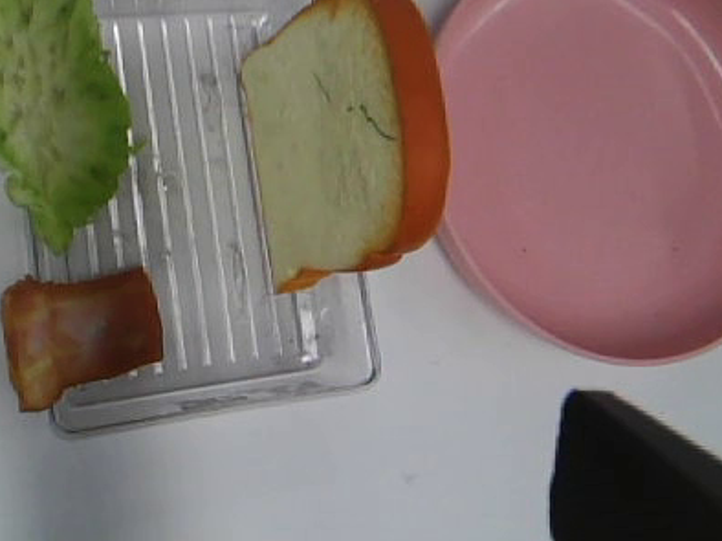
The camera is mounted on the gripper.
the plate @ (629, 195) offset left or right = 0.21 m right.
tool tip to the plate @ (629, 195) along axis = 0.34 m.
